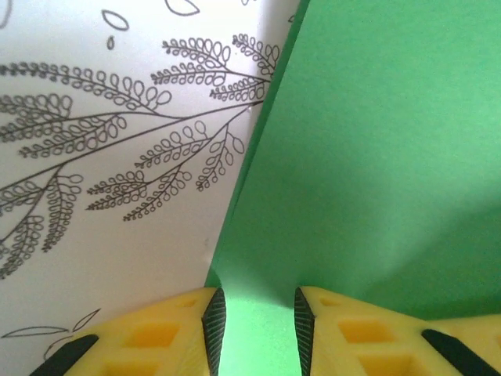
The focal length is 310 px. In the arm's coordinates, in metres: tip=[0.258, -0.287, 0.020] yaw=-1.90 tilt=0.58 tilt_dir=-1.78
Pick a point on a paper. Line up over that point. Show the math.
Paper: pixel (131, 99)
Going straight down, the gripper lands at: (259, 300)
Offset right in the image ≈ -0.026 m
Offset up in the image ≈ 0.062 m
Image right, in the arm's axes = (cos(yaw), sin(yaw)) = (cos(-1.90), sin(-1.90)) = (-0.323, -0.946)
Image up, in the arm's axes = (-sin(yaw), cos(yaw)) = (0.946, -0.323)
Move = offset right × image right + offset up × image up = -0.026 × (-0.323, -0.946) + 0.062 × (0.946, -0.323) = (0.067, 0.005) m
Goal = tip + move = (0.258, -0.287) + (0.067, 0.005) = (0.325, -0.282) m
Distance to move = √(0.067² + 0.005²) = 0.067 m
Lined up before the move (within 0.02 m)? 0.067 ≥ 0.02, so no
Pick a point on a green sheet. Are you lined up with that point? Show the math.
Green sheet: pixel (369, 199)
Going straight down, the gripper lands at: (259, 300)
Offset right in the image ≈ 0.029 m
Offset up in the image ≈ 0.032 m
Image right, in the arm's axes = (cos(yaw), sin(yaw)) = (cos(-1.90), sin(-1.90)) = (-0.323, -0.946)
Image up, in the arm's axes = (-sin(yaw), cos(yaw)) = (0.946, -0.323)
Move = offset right × image right + offset up × image up = 0.029 × (-0.323, -0.946) + 0.032 × (0.946, -0.323) = (0.021, -0.038) m
Goal = tip + move = (0.258, -0.287) + (0.021, -0.038) = (0.279, -0.325) m
Distance to move = √(0.021² + (-0.038)²) = 0.043 m
Lined up (within 0.02 m)? 0.043 ≥ 0.02, so no
